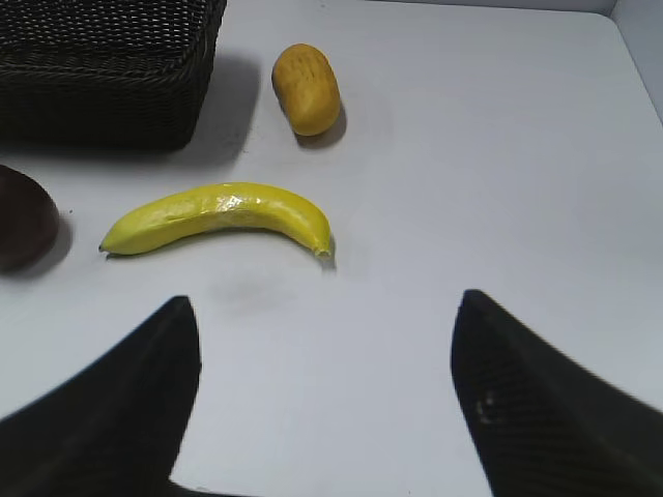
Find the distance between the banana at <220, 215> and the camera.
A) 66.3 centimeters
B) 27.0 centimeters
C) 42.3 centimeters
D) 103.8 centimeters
C

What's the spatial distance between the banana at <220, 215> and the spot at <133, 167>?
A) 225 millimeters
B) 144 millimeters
B

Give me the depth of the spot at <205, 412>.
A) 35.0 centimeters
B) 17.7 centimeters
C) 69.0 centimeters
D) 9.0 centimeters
A

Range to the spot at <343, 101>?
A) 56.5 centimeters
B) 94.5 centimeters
A

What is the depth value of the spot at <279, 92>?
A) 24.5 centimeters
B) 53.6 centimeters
B

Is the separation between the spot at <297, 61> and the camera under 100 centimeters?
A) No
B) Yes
B

